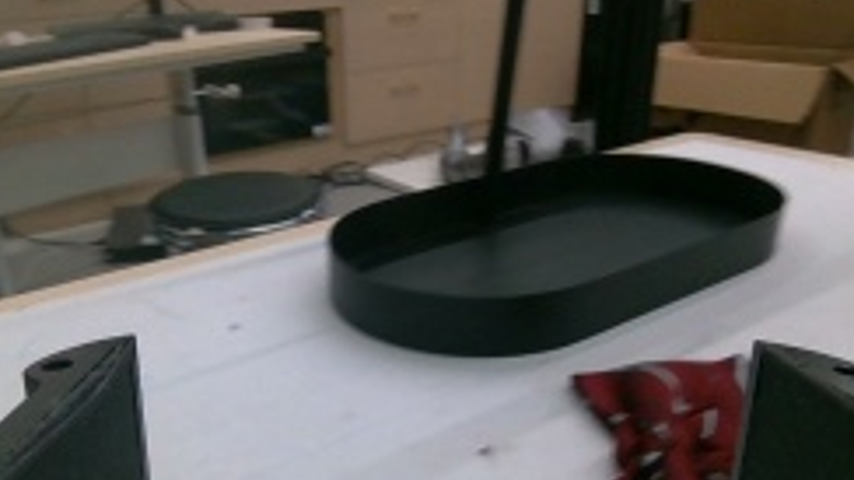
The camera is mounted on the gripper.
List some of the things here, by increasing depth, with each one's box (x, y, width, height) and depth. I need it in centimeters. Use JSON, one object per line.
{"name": "black oval tray", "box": [329, 154, 455, 203], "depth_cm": 44.9}
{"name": "black round stool", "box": [150, 172, 172, 84], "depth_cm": 126.9}
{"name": "black keyboard", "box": [49, 11, 189, 28], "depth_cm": 165.9}
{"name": "wooden drawer cabinet", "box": [343, 63, 112, 81], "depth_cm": 298.6}

